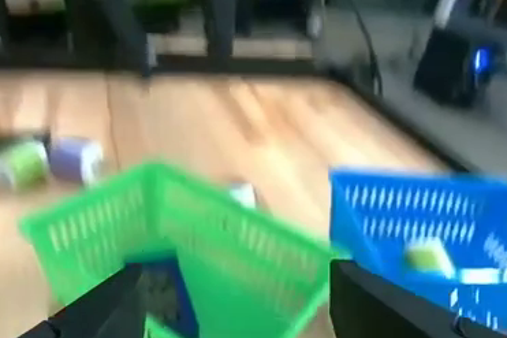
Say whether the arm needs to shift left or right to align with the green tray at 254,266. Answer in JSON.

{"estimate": "right"}

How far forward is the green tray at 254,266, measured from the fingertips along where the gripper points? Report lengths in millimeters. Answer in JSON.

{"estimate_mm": 147}

